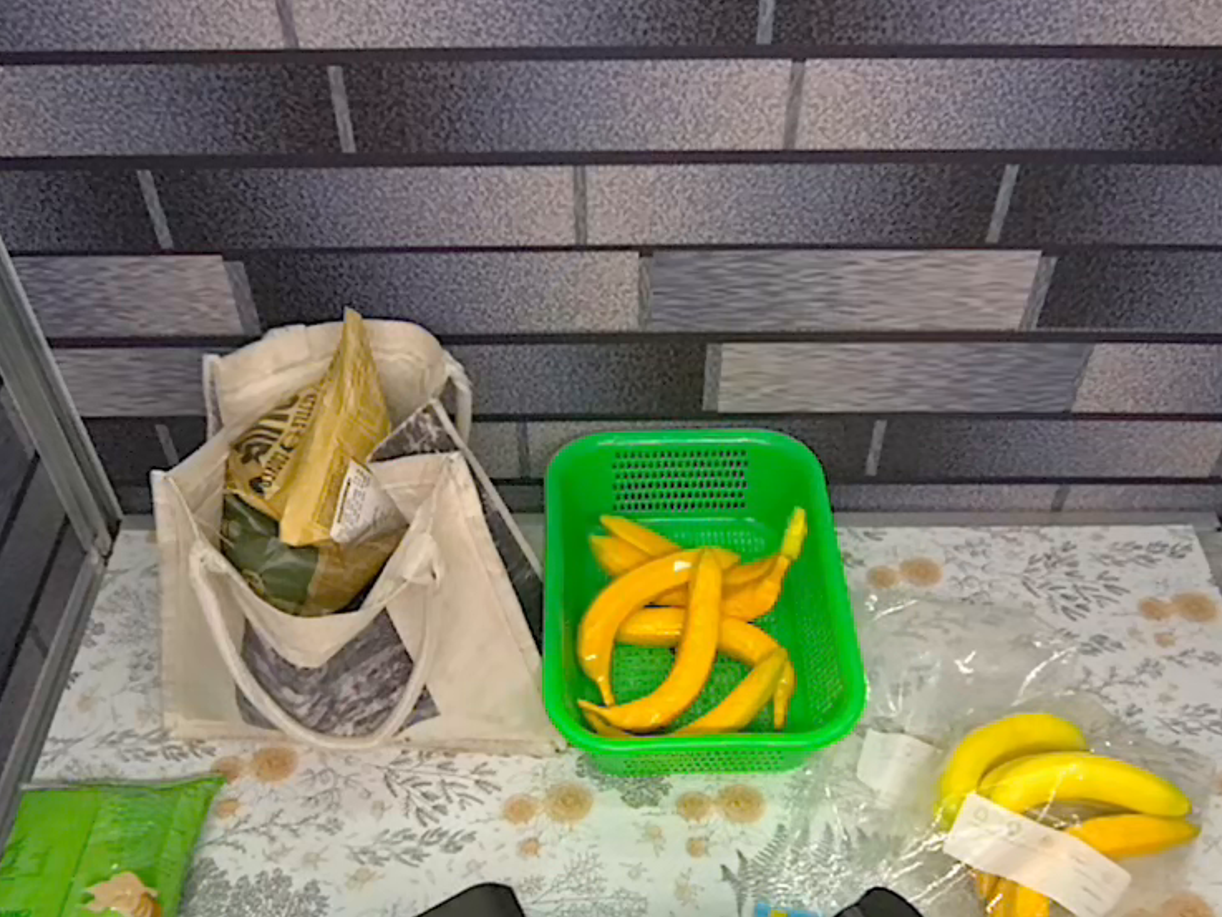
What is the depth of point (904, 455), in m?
1.23
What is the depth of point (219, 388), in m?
0.96
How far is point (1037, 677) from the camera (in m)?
1.07
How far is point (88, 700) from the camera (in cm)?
110.1
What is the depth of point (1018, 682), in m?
1.08
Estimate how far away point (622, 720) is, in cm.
104.6
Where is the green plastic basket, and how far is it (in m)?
(718, 491), 1.215 m
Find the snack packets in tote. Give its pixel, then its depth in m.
(290, 456), 0.951 m
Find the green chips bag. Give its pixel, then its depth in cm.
(83, 891), 90.4 cm
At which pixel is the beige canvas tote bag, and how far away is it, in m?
(436, 645), 0.920 m
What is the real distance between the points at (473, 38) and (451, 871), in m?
0.65
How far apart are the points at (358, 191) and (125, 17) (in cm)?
20.7
